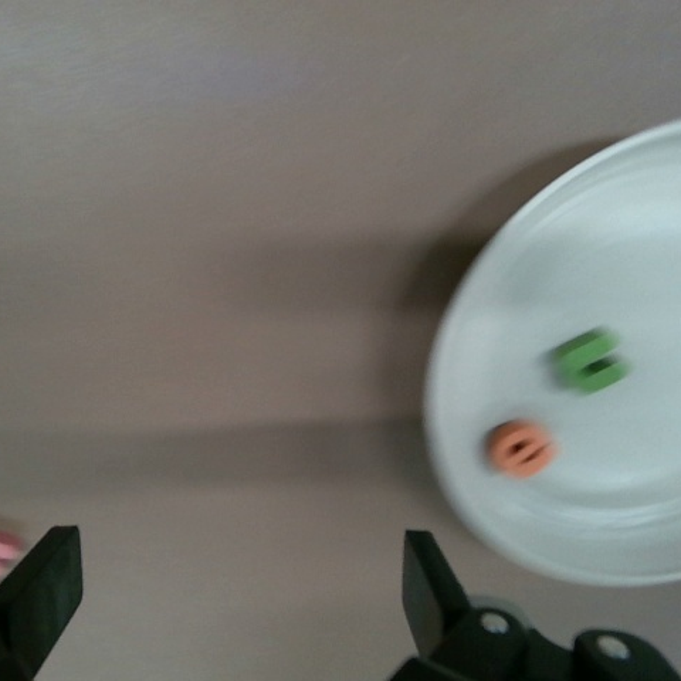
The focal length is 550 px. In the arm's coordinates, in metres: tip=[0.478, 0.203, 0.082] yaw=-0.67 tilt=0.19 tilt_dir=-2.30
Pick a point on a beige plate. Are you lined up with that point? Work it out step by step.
Beige plate: at (677, 212)
Spot straight below the gripper: (259, 415)
Error right in the image ≈ 0.166 m
Error up in the image ≈ 0.090 m
Image right, in the arm's axes = (cos(yaw), sin(yaw)) = (cos(-0.67), sin(-0.67)) = (0.784, -0.621)
Image up, in the arm's axes = (-sin(yaw), cos(yaw)) = (0.621, 0.784)
Move = error right * image right + error up * image up = 0.166 * (0.784, -0.621) + 0.090 * (0.621, 0.784) = (0.186, -0.033) m
Target = tip + move = (0.478, 0.203) + (0.186, -0.033) = (0.664, 0.170) m
Length of the move = sqrt(0.186^2 + (-0.033)^2) = 0.189 m
Lined up (within 0.02 m)? 0.189 >= 0.02, so no
